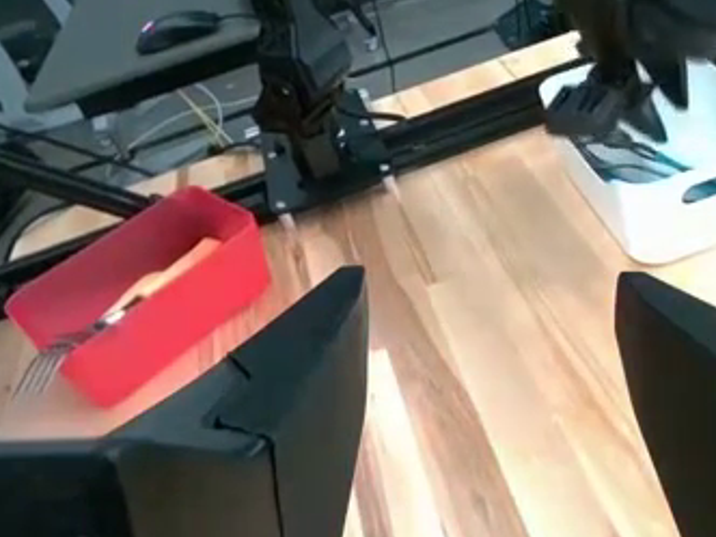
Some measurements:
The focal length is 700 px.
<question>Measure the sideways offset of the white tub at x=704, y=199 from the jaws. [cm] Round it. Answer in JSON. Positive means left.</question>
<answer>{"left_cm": -17}</answer>
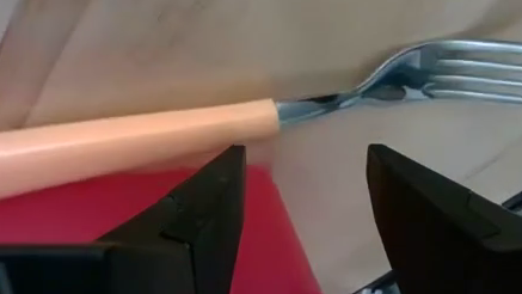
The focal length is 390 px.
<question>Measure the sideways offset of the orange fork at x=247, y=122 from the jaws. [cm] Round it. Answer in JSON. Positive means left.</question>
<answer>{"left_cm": 2}</answer>
